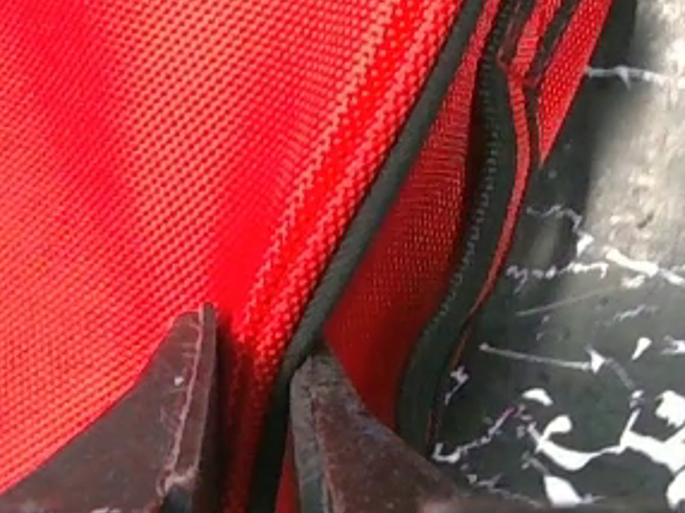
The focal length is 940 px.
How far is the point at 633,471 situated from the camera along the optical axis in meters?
0.224

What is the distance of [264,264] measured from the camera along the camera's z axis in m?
0.128

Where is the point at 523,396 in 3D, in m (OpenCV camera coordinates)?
(0.043, 0.034, 0.233)

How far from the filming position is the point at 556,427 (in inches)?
9.07

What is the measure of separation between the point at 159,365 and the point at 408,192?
45 millimetres

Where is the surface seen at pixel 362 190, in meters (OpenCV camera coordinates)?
(0.002, -0.009, 0.125)

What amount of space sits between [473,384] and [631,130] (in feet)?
0.235

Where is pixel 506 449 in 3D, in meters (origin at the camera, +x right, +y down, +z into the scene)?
(0.040, 0.047, 0.235)

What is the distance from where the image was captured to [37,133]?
149 mm

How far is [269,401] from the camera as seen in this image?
12.9 centimetres

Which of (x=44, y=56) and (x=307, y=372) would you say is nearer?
(x=307, y=372)

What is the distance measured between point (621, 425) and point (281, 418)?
12.2cm

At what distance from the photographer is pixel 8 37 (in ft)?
0.495

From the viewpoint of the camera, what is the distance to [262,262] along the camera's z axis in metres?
0.128

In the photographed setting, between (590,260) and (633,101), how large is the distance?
38mm

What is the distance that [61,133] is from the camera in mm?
147

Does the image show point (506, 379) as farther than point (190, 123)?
Yes

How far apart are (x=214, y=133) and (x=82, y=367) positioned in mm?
44

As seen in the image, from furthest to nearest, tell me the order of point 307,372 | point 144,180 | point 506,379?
point 506,379 > point 144,180 > point 307,372

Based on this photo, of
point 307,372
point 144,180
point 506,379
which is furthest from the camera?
point 506,379

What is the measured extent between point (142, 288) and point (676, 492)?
0.141 metres

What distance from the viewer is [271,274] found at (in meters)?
0.126
